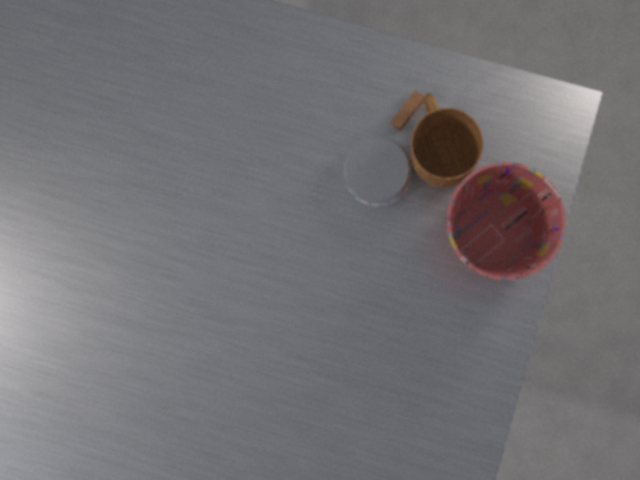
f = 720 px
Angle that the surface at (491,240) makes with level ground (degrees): 0°
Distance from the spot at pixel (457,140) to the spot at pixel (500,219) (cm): 11.4 centimeters
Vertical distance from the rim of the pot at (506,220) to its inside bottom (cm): 10.9 centimeters
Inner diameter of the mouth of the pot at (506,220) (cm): 12.5 centimeters
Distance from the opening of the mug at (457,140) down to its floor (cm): 8.3 centimeters
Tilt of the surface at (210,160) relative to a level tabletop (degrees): 0°
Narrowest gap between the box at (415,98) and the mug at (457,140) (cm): 1.2 centimeters
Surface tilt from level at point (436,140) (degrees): 1°
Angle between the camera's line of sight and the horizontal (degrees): 82°
